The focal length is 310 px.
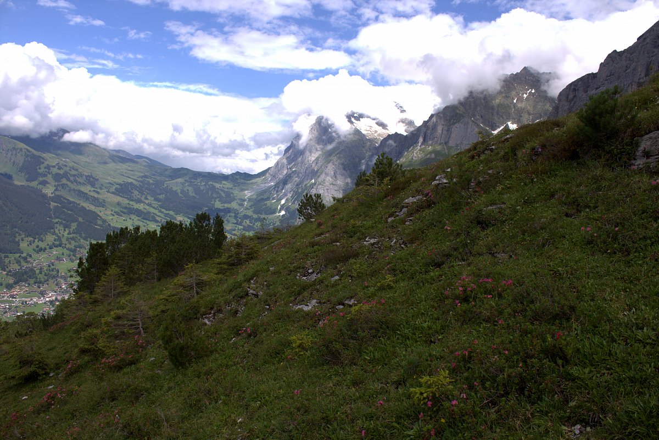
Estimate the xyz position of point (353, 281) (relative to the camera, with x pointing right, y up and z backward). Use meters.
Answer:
(1.02, -2.63, -13.12)

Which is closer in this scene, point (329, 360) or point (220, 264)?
point (329, 360)

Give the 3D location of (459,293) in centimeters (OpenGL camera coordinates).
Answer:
(374, -211, -878)

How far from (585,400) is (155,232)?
205ft

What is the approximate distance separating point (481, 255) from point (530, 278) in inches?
91.9

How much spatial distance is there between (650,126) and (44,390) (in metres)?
29.0

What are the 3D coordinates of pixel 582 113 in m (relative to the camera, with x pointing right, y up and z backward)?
(9.81, 4.12, -11.85)

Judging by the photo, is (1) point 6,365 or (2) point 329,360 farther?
(1) point 6,365

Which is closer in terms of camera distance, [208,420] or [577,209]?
[208,420]

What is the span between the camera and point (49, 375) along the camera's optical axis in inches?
707

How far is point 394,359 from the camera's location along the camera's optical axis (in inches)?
306

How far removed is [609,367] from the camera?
212 inches

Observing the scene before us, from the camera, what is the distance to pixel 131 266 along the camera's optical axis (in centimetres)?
4538

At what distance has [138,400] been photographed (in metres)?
11.6

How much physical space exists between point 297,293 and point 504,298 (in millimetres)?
9157

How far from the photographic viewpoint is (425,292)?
387 inches

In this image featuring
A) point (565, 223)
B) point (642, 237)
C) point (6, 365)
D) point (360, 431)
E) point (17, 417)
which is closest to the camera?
point (360, 431)

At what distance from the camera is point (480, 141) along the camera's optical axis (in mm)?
19359

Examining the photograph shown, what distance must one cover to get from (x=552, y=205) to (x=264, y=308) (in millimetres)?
12615

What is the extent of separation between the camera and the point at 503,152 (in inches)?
628

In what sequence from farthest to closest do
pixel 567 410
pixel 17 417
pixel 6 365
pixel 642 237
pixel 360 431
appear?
pixel 6 365 → pixel 17 417 → pixel 642 237 → pixel 360 431 → pixel 567 410

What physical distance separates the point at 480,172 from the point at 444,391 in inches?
490

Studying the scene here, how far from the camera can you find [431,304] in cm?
915
